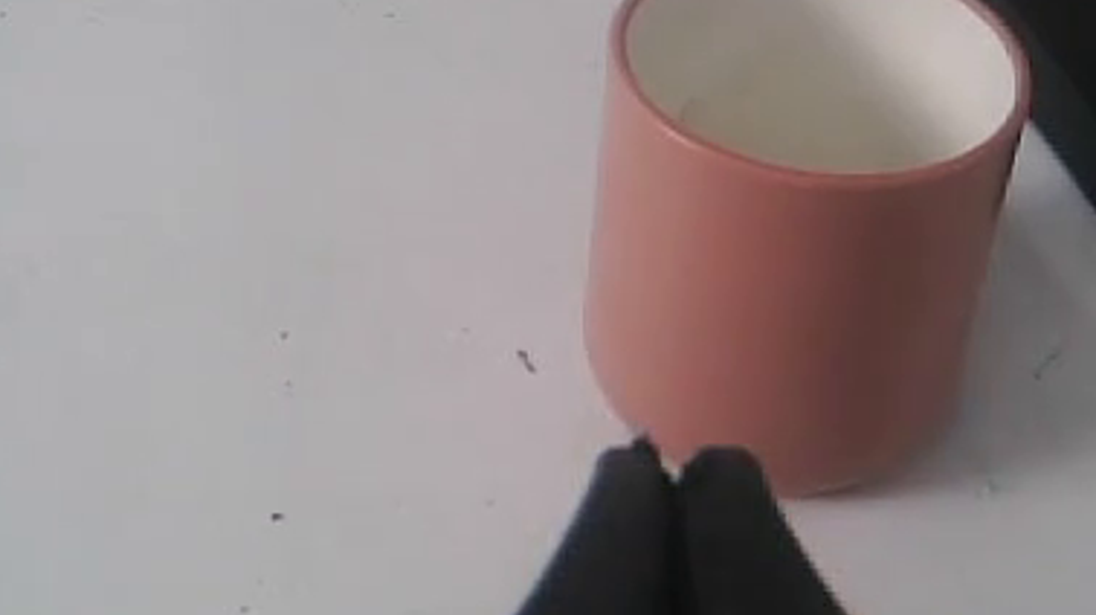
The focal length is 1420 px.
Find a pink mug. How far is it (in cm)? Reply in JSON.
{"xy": [804, 216], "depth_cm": 24.6}
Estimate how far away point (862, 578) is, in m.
0.281
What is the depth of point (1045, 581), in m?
0.284
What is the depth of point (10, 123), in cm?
37.7
